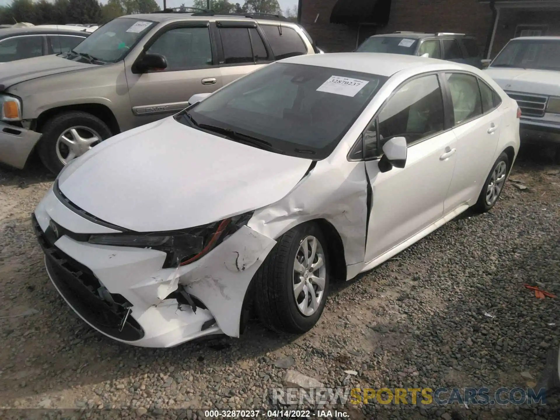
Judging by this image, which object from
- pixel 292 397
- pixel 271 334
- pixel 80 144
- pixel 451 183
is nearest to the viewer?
pixel 292 397

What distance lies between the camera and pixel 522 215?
16.1 ft

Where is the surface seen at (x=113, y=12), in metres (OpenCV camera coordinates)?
(-14.06, -16.72, 37.16)

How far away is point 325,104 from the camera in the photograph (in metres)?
3.15

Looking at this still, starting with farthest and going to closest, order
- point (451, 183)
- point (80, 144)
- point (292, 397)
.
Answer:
point (80, 144) > point (451, 183) > point (292, 397)

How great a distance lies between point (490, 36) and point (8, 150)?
622 inches

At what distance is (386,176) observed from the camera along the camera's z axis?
118 inches

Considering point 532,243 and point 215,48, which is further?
point 215,48

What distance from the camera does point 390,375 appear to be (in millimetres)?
2609

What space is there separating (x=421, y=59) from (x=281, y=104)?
1393 millimetres

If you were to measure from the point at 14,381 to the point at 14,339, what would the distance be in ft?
1.16

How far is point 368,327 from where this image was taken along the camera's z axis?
2998mm

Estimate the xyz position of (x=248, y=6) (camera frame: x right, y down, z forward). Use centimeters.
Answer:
(-395, -2517, 5441)

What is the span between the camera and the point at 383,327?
9.85 feet

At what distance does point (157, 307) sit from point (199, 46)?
4.36m

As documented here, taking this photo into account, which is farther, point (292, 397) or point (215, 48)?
point (215, 48)

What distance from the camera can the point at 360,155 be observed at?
2.87 metres

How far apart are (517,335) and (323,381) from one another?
1445 millimetres

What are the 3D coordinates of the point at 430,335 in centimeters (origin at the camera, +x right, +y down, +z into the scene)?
(101, 84, 295)

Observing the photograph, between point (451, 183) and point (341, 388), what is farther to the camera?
point (451, 183)

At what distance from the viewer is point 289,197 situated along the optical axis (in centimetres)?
248

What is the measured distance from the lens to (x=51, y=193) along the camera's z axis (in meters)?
2.77

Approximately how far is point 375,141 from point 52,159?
144 inches
